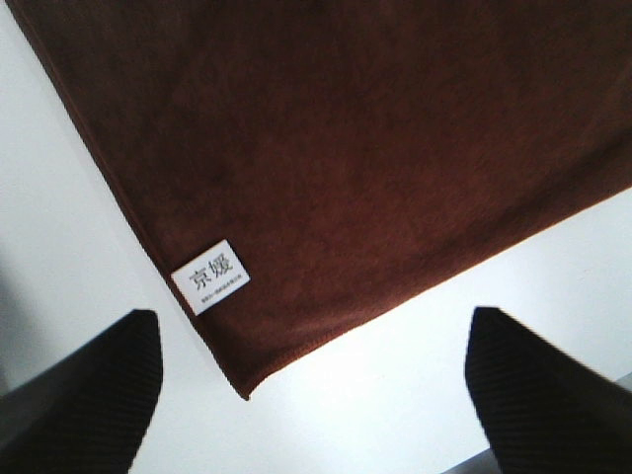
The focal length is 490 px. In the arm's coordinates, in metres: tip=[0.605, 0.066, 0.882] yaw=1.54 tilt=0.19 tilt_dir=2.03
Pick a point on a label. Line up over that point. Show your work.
Label: at (209, 277)
Where the gripper would land: (263, 198)
Error right in the image ≈ -0.030 m
Error up in the image ≈ -0.044 m
Image right, in the arm's axes = (cos(yaw), sin(yaw)) = (cos(1.54), sin(1.54)) = (0.031, 1.000)
Image up, in the arm's axes = (-sin(yaw), cos(yaw)) = (-1.000, 0.031)
Move = error right · image right + error up · image up = -0.030 · (0.031, 1.000) + (-0.044) · (-1.000, 0.031) = (0.043, -0.031) m
New position = tip + move = (0.605, 0.066) + (0.043, -0.031) = (0.648, 0.035) m
Distance to move = √(0.043² + (-0.031)²) = 0.053 m
Lined up before the move (within 0.02 m)? 0.053 ≥ 0.02, so no
